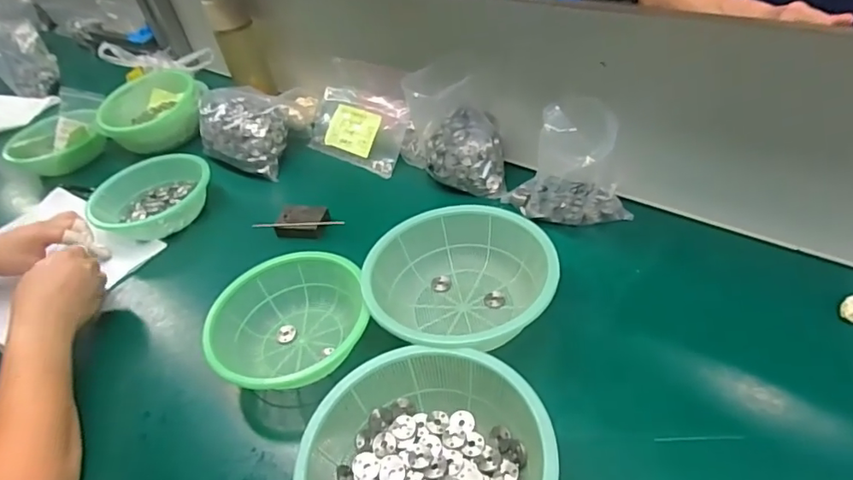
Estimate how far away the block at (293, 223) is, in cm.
68.4
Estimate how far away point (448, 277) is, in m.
0.502
